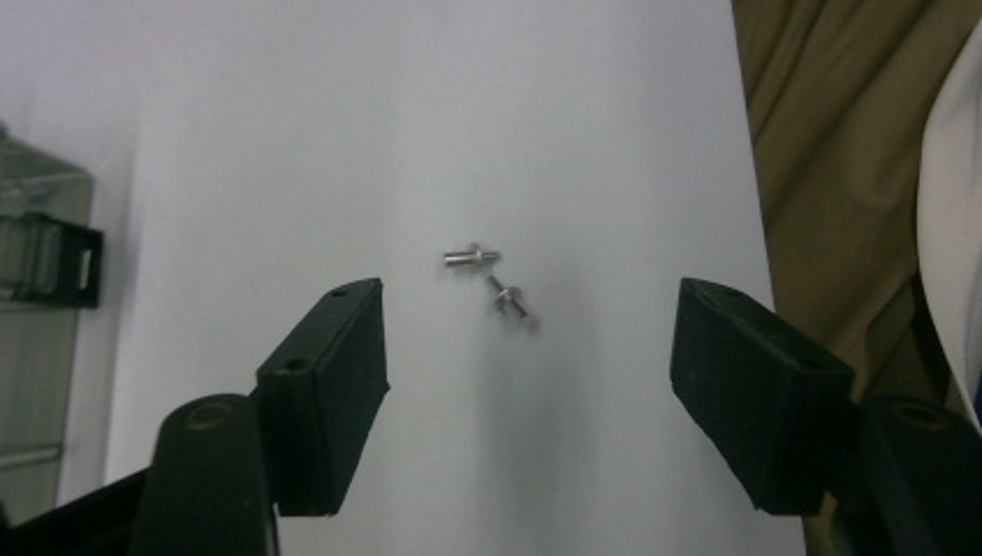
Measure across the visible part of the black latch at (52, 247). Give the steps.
Real size ≈ 2.7 cm
Opposite edges: (52, 216), (52, 304)
Apparent size = 304 − 216 = 88 px
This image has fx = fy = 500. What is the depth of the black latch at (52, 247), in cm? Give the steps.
Distance = focal length × real size / apparent size = 500 × 2.7 / 88 = 15.3 cm
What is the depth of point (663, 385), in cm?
14.3
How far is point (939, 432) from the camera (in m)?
0.061
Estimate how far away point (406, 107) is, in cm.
17.0
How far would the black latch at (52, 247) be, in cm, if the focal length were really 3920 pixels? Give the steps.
Distance = focal length × real size / apparent size = 3920 × 2.7 / 88 = 120.3 cm
